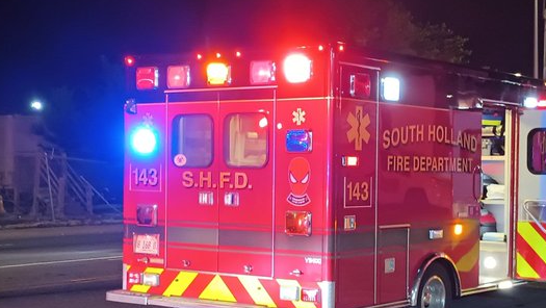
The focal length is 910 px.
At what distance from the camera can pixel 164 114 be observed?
29.5 feet

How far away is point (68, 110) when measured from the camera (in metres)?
34.5

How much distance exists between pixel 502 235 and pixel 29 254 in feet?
31.3

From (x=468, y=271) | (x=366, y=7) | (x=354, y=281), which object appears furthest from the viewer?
(x=366, y=7)

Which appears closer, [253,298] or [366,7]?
[253,298]

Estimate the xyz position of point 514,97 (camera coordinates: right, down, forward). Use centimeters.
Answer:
(274, -65, 1020)

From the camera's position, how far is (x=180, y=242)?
29.0 feet

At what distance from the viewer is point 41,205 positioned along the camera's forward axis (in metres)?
27.6

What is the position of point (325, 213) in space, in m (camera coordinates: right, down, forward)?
(0.45, 0.52, 7.83)

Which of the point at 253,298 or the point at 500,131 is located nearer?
the point at 253,298

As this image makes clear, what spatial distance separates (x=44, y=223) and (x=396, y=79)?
1716cm

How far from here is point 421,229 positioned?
8836mm

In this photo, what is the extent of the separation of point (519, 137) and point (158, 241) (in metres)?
4.50

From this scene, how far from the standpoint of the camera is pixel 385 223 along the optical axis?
27.5 feet

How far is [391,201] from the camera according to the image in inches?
334

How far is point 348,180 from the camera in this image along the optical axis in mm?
8004

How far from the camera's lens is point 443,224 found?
9.11 metres

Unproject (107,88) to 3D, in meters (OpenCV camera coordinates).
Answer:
(-5.90, -2.31, 33.07)

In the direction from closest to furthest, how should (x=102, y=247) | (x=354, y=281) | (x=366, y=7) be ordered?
(x=354, y=281), (x=102, y=247), (x=366, y=7)

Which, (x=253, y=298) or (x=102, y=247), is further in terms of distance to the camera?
(x=102, y=247)

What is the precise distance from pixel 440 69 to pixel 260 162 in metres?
2.16

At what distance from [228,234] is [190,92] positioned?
144 centimetres

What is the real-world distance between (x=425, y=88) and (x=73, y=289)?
5857 millimetres
